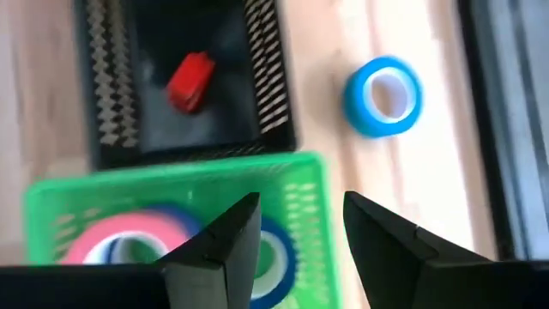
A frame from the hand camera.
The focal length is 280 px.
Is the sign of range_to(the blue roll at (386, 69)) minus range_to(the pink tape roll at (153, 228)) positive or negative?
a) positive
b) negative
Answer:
a
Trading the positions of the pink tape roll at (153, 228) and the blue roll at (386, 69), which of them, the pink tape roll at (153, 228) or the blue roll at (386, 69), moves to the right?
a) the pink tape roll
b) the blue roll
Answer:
a
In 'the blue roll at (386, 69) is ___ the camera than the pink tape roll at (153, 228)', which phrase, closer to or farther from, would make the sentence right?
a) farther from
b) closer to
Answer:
a
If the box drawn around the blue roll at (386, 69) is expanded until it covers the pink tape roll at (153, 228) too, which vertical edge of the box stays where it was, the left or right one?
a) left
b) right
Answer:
b
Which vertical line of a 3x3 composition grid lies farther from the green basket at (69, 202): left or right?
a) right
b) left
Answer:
a
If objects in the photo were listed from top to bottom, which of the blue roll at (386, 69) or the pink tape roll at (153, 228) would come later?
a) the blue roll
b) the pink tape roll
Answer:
b
